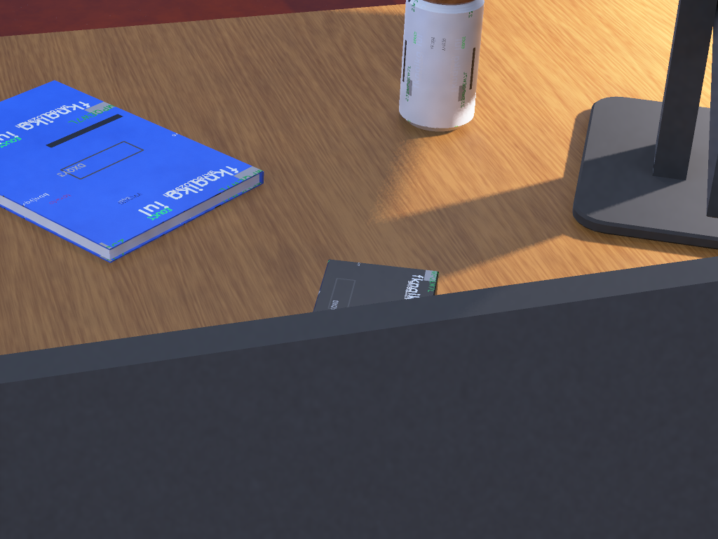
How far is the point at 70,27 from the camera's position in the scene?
319.1cm

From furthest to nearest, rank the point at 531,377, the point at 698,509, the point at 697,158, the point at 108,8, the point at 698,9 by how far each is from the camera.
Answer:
1. the point at 108,8
2. the point at 697,158
3. the point at 698,9
4. the point at 698,509
5. the point at 531,377

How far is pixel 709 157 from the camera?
94.5 centimetres

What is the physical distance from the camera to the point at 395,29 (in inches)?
55.84

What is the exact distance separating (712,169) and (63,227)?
1.456 feet

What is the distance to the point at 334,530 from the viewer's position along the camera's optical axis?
28.36 inches

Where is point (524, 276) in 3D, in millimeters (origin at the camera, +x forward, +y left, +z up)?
(1062, -113, -5)

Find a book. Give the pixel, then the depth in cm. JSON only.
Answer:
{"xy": [106, 171], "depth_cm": 113.9}

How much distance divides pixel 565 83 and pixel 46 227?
1.587ft

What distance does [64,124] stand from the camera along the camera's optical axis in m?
1.20

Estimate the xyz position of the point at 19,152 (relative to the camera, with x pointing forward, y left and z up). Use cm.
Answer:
(115.8, 25.3, 8.7)

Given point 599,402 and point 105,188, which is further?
point 105,188

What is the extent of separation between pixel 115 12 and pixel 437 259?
2325 millimetres

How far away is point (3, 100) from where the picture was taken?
123.2 cm

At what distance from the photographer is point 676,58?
1.12m

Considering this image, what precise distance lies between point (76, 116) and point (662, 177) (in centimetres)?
45.4

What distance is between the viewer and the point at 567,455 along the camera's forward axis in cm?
74.3

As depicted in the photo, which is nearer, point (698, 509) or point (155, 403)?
point (155, 403)
